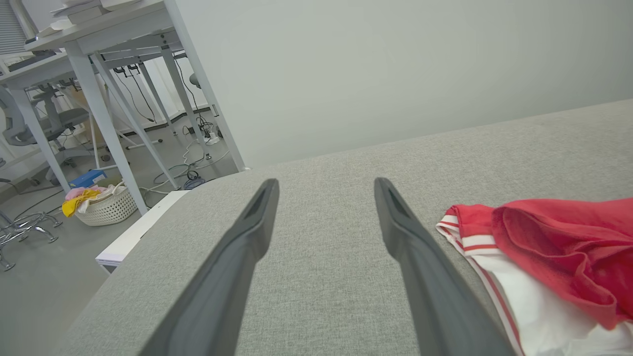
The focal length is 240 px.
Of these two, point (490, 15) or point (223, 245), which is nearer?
point (223, 245)

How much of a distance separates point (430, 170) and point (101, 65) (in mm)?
1429

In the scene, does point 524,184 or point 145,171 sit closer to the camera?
point 524,184

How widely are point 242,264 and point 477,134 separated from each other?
17.97 inches

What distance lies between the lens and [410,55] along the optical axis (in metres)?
0.582

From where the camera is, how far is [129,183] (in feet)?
3.275

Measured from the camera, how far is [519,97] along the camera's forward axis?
0.616 metres

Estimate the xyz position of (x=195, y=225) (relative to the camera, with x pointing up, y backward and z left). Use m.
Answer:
(-0.086, -0.366, 0.185)

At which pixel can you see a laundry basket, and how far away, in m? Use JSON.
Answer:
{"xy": [104, 205], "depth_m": 1.107}

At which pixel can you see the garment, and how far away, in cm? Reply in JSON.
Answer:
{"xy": [554, 247], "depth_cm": 17.0}

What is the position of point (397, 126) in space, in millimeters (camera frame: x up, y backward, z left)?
(122, -679, -229)

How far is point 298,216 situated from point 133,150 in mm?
2720

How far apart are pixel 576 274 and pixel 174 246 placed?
1.370 feet

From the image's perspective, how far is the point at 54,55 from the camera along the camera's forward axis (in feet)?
3.319

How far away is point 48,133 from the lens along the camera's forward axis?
1867 mm

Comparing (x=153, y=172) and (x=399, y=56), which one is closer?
(x=399, y=56)

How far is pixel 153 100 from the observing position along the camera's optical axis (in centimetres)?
247.5

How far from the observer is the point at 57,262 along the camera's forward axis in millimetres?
1046

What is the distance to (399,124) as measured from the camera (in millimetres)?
675
